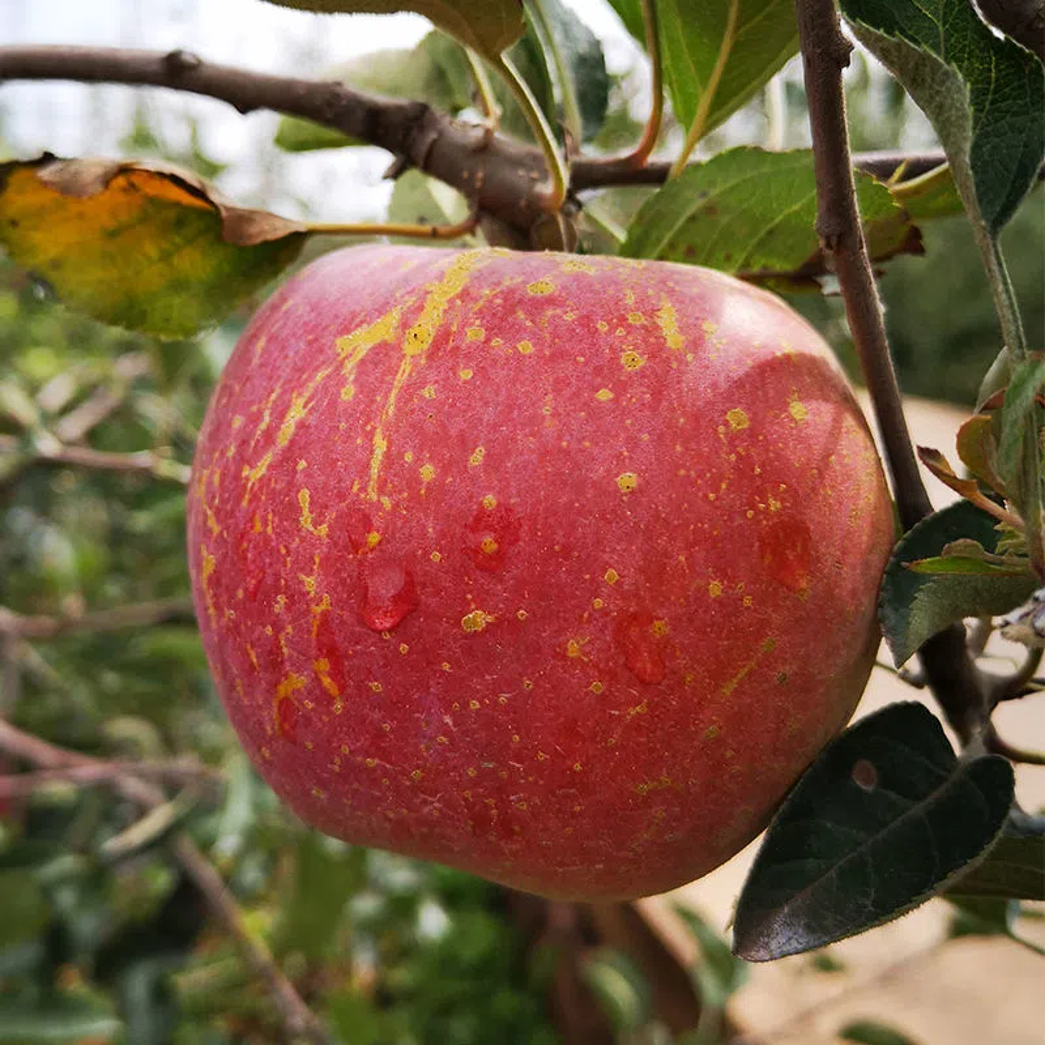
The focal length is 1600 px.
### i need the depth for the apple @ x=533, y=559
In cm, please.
18.8 centimeters.

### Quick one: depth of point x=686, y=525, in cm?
19.0 centimeters.

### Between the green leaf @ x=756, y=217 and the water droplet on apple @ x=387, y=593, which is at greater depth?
The green leaf.

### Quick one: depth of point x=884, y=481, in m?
0.210 meters.

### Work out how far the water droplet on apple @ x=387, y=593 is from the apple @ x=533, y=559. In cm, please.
1.8 centimeters.

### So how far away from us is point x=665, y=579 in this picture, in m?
0.190 meters.

